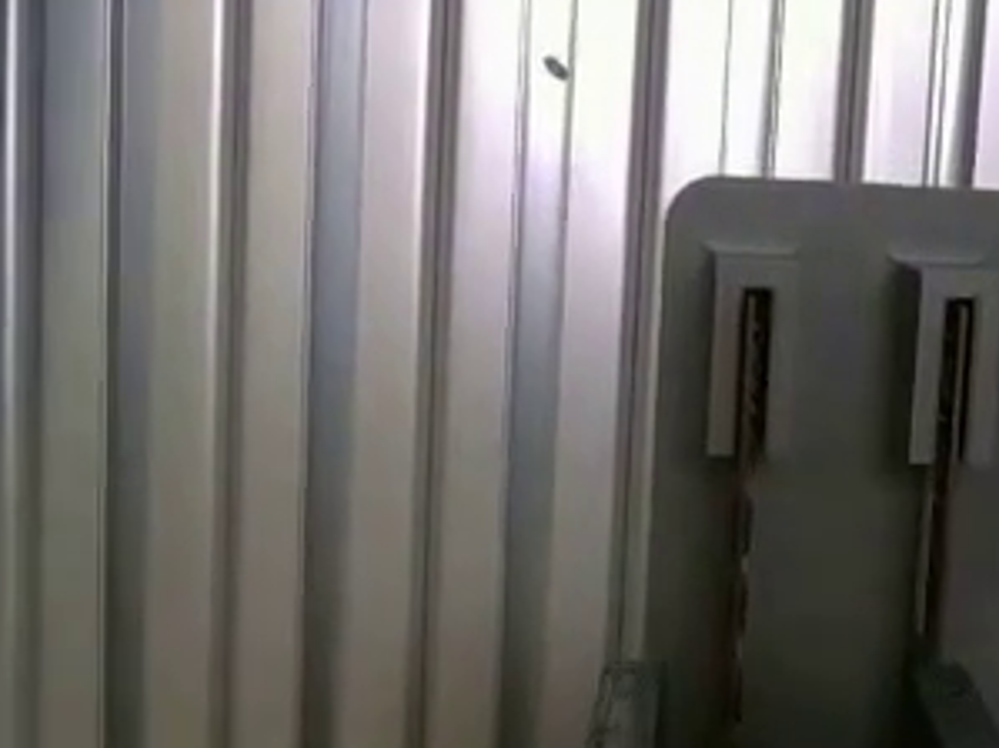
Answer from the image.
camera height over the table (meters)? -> The camera is at 0.259 metres.
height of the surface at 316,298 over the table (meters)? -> Its height is 0.000 metres.
